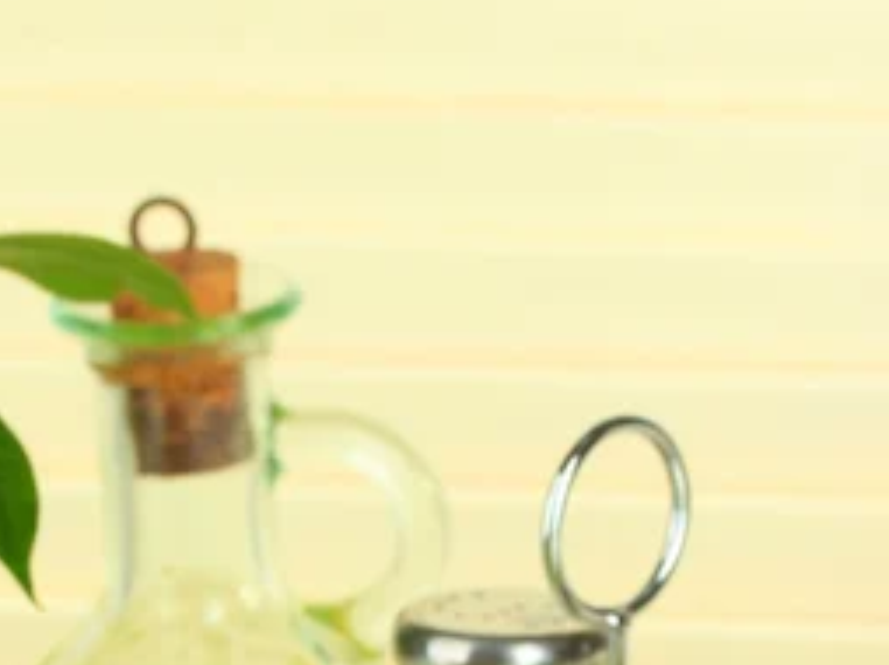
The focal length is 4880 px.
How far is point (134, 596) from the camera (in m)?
1.050
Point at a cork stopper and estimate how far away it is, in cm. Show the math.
Position in the image: (187, 376)
Endpoints: (173, 197), (190, 470)
Span in the image = √((190 - 173)² + (470 - 197)²) = 274 px
True span ≈ 5.7 cm
Depth = focal length · true span / span in the image = 4880 · 5.7 / 274 = 101.5 cm
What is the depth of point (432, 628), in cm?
93.6
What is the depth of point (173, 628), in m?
1.049
